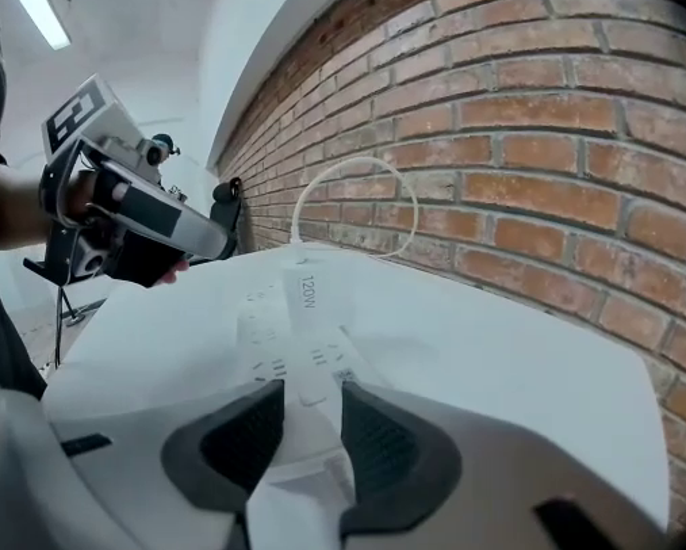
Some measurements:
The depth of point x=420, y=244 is 0.40 m.
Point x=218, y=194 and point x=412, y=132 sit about 1.48 m from each other.
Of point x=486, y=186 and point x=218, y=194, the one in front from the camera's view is point x=486, y=186.
